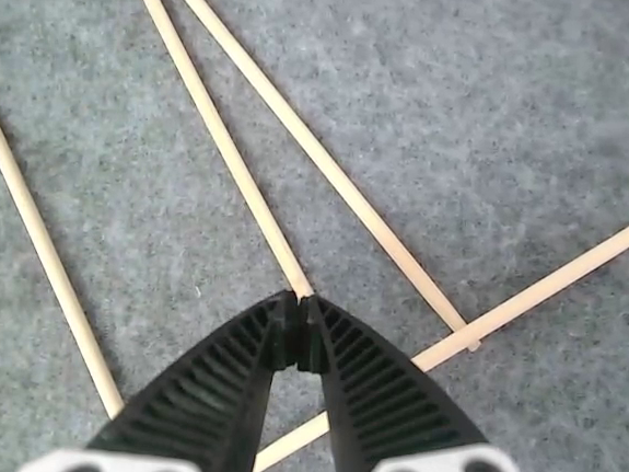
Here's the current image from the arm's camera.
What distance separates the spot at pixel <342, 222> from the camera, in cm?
16.8 cm
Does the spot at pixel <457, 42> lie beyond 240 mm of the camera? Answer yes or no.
no
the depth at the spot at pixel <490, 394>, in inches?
6.1 in
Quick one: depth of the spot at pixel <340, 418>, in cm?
8.8 cm
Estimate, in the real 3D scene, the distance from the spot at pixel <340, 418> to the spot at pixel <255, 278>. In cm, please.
8.8 cm
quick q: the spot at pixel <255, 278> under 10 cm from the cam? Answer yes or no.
no
